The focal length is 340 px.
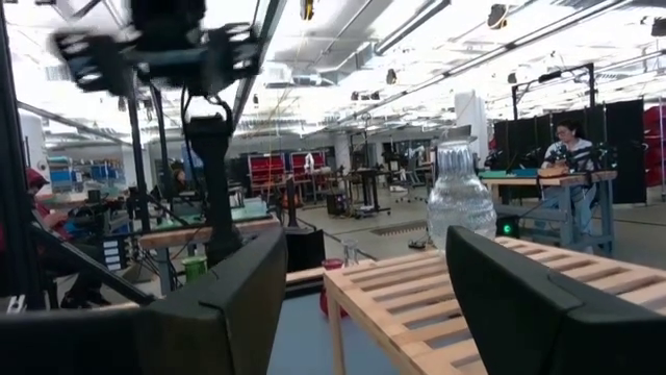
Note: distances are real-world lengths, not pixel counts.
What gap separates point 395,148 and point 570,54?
2.710 metres

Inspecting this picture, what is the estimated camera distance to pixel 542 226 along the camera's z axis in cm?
329.1

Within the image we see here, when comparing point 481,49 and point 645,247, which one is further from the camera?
point 481,49

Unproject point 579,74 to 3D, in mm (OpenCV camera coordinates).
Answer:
(2763, -1242, 3738)

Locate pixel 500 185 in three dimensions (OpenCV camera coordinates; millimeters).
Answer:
(1849, 1, 3699)

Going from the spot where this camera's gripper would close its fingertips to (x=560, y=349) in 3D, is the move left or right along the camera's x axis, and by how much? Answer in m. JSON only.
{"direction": "right", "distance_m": 0.030}

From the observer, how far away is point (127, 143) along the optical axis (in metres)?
4.634

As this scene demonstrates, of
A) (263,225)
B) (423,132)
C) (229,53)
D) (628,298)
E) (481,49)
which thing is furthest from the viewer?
(423,132)

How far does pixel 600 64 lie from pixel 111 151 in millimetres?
6774

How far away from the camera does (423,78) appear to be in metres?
5.324

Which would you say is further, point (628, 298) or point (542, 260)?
point (542, 260)

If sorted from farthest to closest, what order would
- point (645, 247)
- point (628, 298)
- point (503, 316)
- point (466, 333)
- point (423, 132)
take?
point (423, 132) > point (645, 247) > point (628, 298) > point (466, 333) > point (503, 316)

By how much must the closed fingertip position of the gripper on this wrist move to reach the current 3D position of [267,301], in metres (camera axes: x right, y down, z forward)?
(-0.026, 0.010, -0.027)

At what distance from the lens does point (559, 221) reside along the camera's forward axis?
3027mm

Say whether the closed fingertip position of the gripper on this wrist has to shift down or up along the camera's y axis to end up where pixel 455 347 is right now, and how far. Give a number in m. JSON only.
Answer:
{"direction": "down", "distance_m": 0.080}

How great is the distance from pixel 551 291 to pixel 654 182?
21.173 ft

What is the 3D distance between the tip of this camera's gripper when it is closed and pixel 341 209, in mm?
5622

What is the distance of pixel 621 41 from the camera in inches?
174.32

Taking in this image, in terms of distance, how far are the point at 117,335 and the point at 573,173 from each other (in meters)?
3.656

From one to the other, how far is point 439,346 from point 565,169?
3512 mm

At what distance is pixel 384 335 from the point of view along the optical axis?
0.233 m

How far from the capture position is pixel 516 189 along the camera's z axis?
3.596 m

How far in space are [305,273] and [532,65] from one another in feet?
17.259

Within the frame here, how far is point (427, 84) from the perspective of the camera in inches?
210.58

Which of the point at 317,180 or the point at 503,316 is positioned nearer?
the point at 503,316

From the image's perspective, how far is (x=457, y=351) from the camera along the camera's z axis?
0.201m

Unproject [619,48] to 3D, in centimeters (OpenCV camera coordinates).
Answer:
(384.2, -182.9, 446.9)
